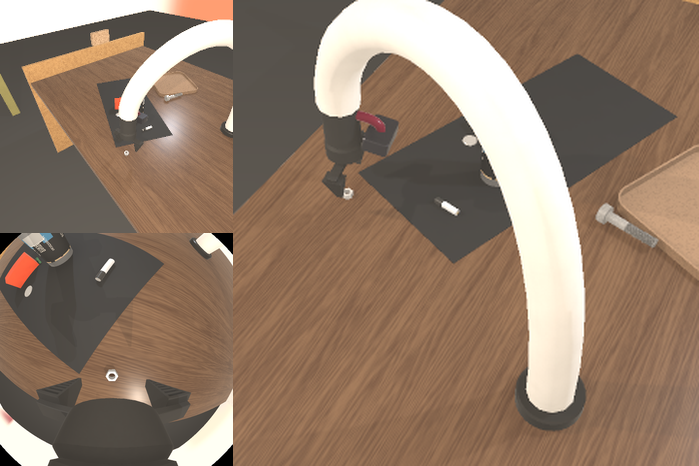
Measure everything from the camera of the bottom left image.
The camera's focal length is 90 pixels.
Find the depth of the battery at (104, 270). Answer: That's 100 millimeters.
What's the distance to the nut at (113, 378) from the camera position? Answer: 139 millimeters or so.
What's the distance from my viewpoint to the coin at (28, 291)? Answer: Approximately 102 millimeters.
